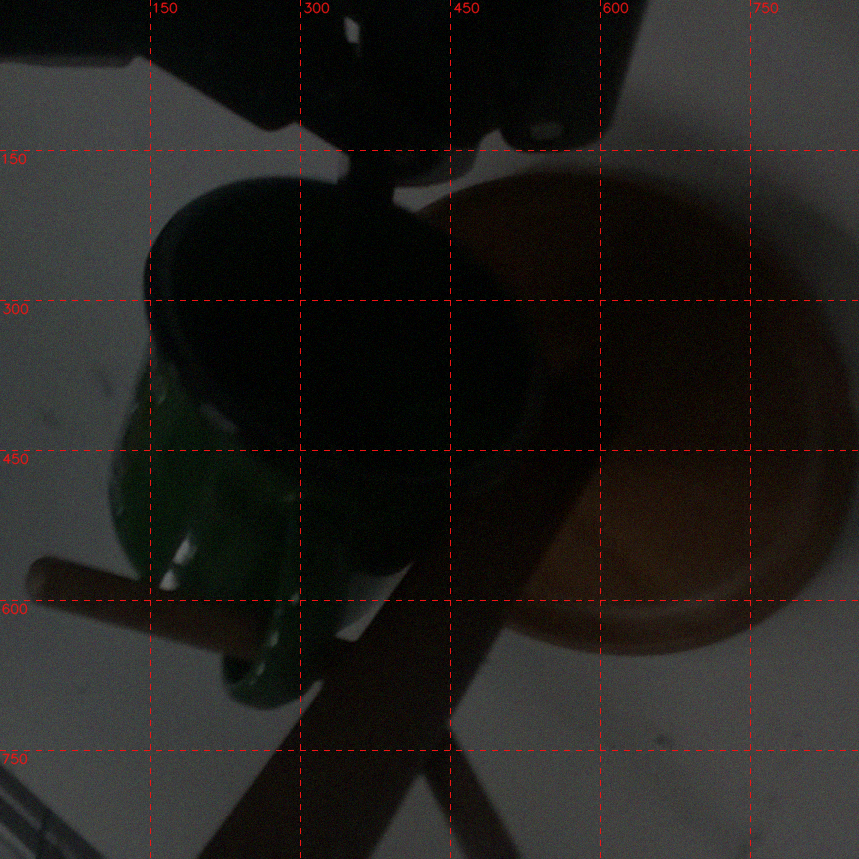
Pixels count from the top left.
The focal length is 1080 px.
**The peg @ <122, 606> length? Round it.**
About 0.05 m.

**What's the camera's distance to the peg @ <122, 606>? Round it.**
0.20 m, roughly.

